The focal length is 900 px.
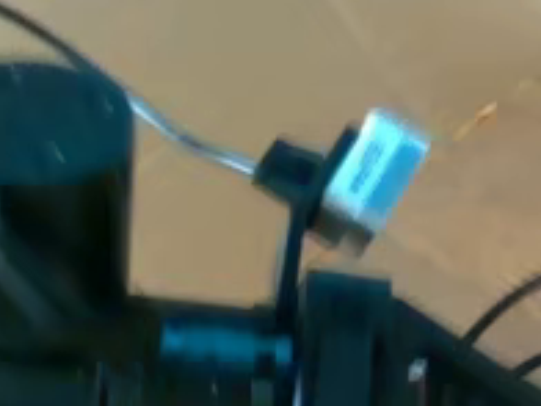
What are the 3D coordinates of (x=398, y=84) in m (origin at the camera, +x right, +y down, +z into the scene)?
(0.154, -0.138, 1.061)

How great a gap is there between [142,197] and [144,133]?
0.072 metres

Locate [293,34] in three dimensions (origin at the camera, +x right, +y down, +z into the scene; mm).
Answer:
(29, -187, 1025)

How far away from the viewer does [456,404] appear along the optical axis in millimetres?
299

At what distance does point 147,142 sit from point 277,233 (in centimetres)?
18.2

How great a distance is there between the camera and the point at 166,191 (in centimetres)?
103.8

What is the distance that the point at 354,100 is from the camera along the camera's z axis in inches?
41.49

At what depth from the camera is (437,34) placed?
3.482ft

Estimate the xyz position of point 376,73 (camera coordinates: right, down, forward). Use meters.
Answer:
(0.126, -0.149, 1.053)

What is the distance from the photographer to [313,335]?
0.876 ft

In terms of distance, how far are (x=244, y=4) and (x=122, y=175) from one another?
0.795m

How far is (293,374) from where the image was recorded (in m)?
0.276

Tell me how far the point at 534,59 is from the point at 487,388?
868 mm

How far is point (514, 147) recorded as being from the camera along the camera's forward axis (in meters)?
0.956

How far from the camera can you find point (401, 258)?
0.916m

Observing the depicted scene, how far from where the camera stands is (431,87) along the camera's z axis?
3.513ft
